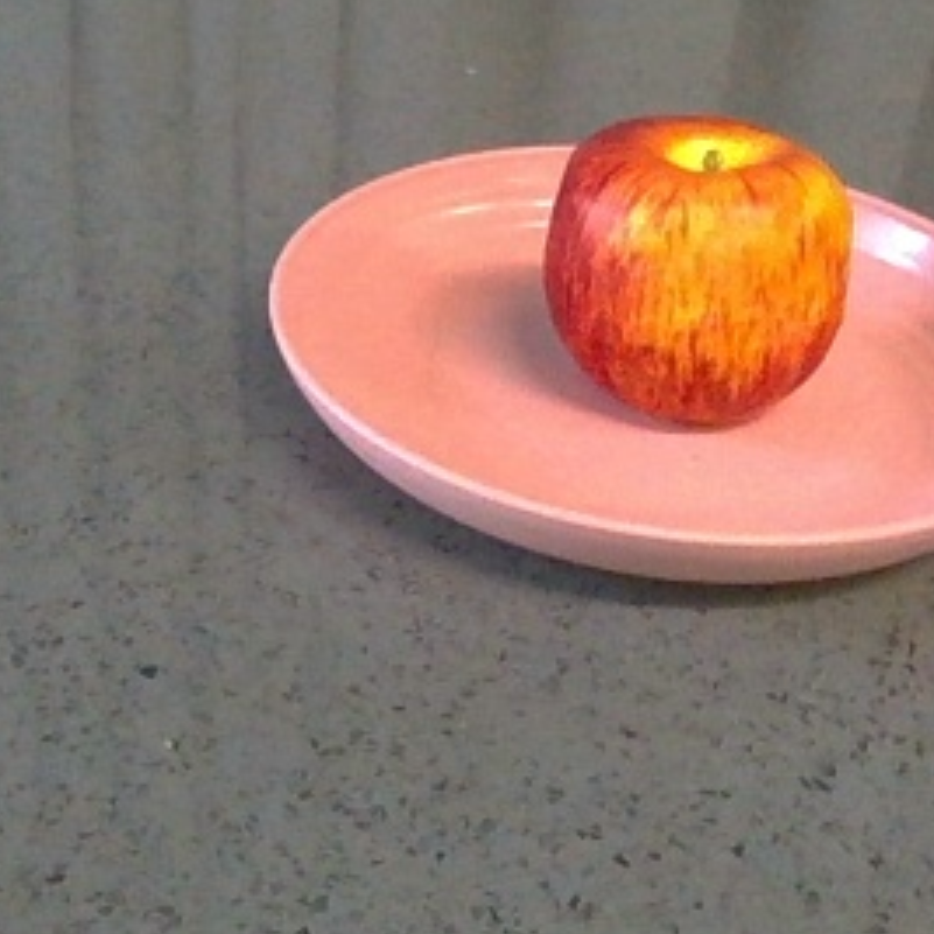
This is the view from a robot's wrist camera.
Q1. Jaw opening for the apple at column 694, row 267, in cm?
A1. 6.9 cm

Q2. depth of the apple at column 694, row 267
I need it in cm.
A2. 30.3 cm

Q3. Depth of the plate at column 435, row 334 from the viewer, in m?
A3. 0.374 m

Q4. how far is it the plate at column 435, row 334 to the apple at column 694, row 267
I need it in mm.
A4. 88 mm

